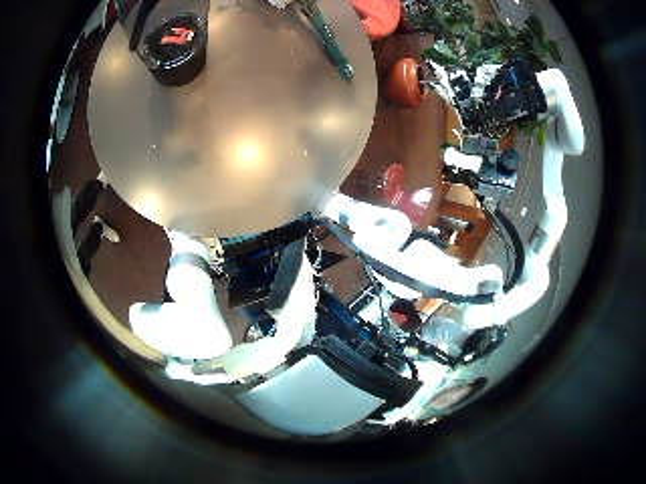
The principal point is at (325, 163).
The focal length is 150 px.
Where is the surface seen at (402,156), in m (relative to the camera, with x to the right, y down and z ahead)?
(1.345, -0.130, 2.496)

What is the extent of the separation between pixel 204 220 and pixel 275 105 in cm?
30.3

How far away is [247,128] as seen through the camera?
0.984 ft

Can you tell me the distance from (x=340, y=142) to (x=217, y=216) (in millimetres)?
390

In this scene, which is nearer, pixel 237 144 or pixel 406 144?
pixel 237 144

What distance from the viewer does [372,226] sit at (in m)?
0.32

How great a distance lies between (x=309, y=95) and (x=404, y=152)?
8.506ft

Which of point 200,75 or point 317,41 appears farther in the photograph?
point 317,41

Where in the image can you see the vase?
(178, 41)

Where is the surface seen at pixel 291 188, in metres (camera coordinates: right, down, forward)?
(-0.088, 0.065, 0.389)

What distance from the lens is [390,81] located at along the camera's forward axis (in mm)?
1620

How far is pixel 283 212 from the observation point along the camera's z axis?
15.10 inches

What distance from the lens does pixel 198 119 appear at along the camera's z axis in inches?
9.24

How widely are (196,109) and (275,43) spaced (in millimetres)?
239

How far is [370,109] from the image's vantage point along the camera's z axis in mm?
553

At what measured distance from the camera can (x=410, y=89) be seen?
1.50m

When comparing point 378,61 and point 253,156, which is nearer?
point 253,156

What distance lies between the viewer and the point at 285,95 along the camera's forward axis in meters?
0.34
